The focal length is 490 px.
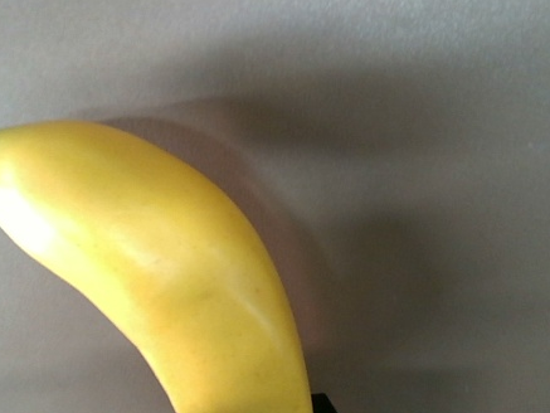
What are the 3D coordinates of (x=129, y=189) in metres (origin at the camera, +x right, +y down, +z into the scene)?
(-0.029, -0.003, 0.099)

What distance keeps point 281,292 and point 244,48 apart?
0.06m

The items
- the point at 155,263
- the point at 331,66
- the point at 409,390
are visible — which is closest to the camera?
the point at 155,263

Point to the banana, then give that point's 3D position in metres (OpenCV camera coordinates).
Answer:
[179,306], at (-0.020, 0.021, 0.100)

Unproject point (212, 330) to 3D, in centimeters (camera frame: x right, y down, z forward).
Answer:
(-1.3, 2.6, 10.3)

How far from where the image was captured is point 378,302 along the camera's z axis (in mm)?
141

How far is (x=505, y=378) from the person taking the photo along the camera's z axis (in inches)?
5.59

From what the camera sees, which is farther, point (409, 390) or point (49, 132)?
point (409, 390)

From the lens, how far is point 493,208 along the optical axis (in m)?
0.13

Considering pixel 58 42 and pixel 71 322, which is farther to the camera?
pixel 71 322

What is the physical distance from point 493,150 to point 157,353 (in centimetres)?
9.5

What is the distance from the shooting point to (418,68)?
4.74 inches

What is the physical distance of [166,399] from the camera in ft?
0.54

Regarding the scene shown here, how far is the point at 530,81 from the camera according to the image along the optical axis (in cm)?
11.7

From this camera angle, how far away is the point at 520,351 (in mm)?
139

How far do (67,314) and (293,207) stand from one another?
8.5cm

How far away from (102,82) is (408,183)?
0.09 metres

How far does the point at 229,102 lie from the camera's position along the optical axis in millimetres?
130
